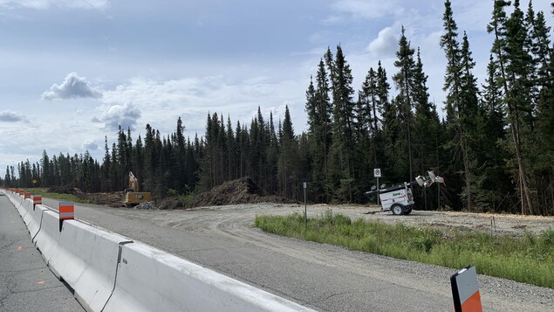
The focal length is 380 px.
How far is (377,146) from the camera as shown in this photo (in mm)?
58562

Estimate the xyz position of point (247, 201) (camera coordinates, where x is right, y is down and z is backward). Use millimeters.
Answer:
(-3219, 4923, -41281)

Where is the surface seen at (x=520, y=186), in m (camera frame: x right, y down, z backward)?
(22.86, 2.87, -35.72)

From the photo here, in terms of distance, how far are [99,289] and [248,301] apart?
3.44m

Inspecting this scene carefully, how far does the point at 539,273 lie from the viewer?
8227mm

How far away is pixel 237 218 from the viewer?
23266 millimetres

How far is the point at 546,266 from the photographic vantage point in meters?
8.68

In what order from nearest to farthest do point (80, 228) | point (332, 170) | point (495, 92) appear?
point (80, 228) < point (495, 92) < point (332, 170)

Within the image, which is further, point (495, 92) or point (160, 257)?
point (495, 92)

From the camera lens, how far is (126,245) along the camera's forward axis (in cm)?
471

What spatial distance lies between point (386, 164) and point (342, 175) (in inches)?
267

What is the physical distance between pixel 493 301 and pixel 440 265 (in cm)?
373

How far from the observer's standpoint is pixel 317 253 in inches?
432

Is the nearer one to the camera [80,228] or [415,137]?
[80,228]

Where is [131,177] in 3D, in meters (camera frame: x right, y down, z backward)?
(-21.24, 3.18, -55.47)

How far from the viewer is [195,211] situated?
98.7 ft

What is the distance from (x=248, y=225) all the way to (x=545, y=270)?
44.9 ft

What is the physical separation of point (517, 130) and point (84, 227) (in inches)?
1539

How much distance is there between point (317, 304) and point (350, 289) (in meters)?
1.03

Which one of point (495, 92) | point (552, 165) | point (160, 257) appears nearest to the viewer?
point (160, 257)

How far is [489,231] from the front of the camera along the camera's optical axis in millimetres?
17234

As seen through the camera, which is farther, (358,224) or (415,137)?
(415,137)

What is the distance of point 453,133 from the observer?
169 ft
